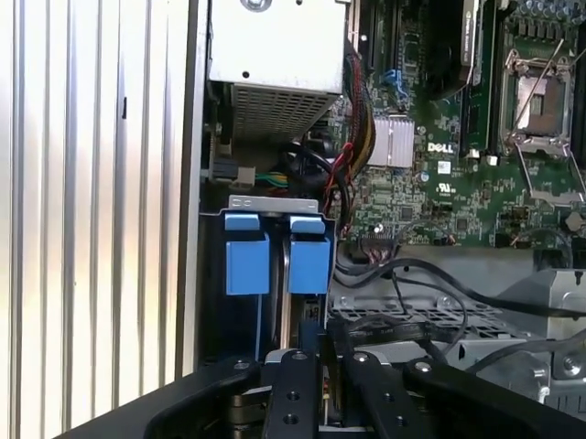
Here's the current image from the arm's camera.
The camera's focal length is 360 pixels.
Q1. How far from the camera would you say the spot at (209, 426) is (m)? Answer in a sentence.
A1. I'd estimate 0.094 meters.

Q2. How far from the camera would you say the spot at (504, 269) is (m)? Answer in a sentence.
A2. I'd estimate 0.373 meters.

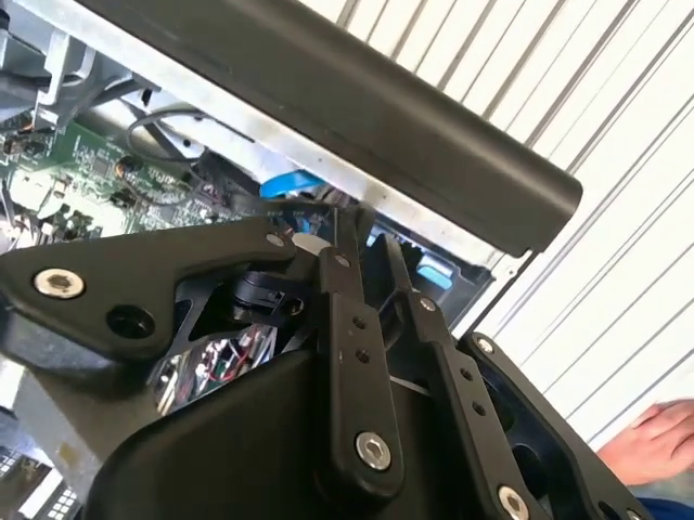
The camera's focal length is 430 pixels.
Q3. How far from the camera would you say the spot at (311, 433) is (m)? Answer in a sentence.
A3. I'd estimate 0.072 meters.

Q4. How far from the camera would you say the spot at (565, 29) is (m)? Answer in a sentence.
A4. I'd estimate 0.281 meters.

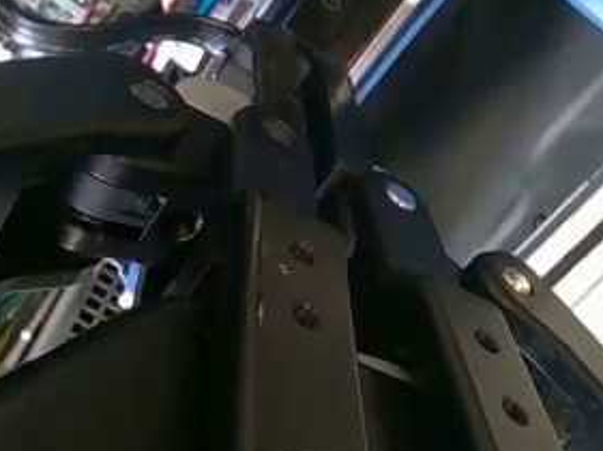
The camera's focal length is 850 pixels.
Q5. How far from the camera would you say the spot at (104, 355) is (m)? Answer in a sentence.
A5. I'd estimate 0.080 meters.

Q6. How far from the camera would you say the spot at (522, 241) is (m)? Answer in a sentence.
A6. I'd estimate 0.176 meters.

